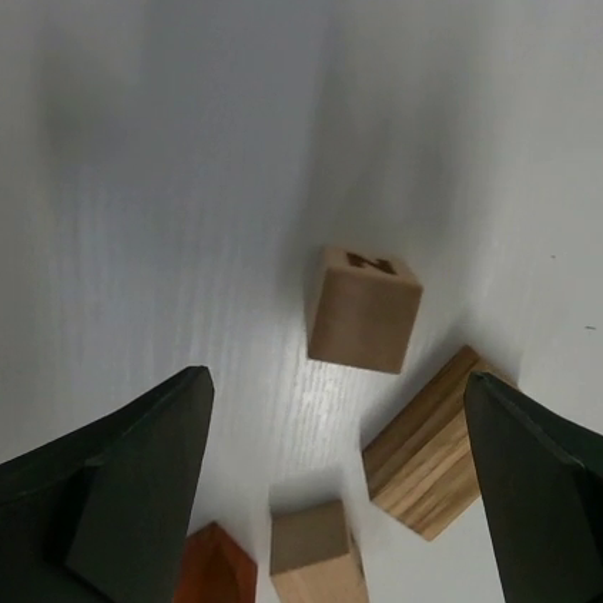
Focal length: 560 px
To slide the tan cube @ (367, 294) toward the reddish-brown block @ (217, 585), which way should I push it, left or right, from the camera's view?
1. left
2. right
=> 1
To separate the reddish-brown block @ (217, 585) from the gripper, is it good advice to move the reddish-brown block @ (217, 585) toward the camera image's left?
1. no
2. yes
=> 2
